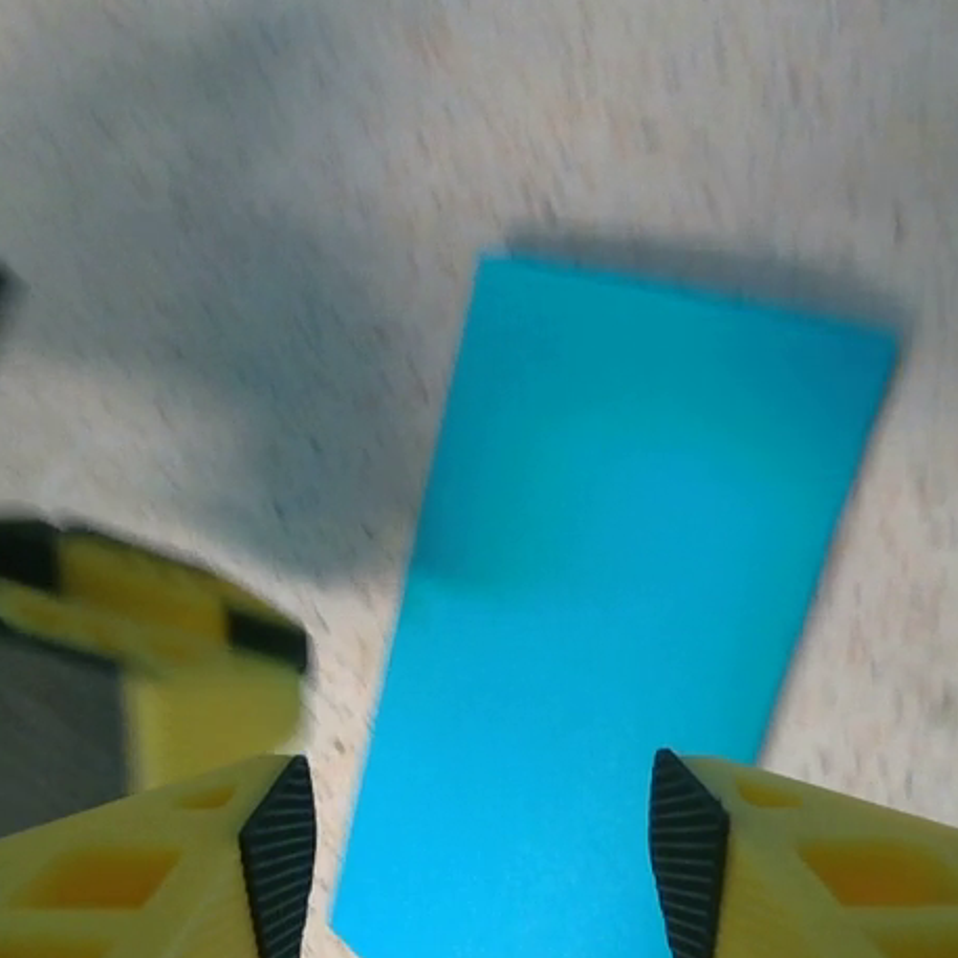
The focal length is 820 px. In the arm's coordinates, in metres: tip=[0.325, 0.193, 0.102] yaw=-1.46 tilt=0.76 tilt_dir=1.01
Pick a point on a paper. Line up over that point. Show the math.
Paper: pixel (634, 608)
Going straight down, the gripper lands at: (757, 650)
Error right in the picture ≈ -0.028 m
Error up in the picture ≈ 0.006 m
Picture right, in the arm's axes = (cos(yaw), sin(yaw)) = (cos(-1.46), sin(-1.46)) = (0.111, -0.994)
Picture up, in the arm's axes = (-sin(yaw), cos(yaw)) = (0.994, 0.111)
Move = error right * picture right + error up * picture up = -0.028 * (0.111, -0.994) + 0.006 * (0.994, 0.111) = (0.003, 0.028) m
Goal = tip + move = (0.325, 0.193) + (0.003, 0.028) = (0.328, 0.221) m
Length of the move = sqrt(0.003^2 + 0.028^2) = 0.028 m
Lined up before moving (within 0.02 m)? 0.028 >= 0.02, so no
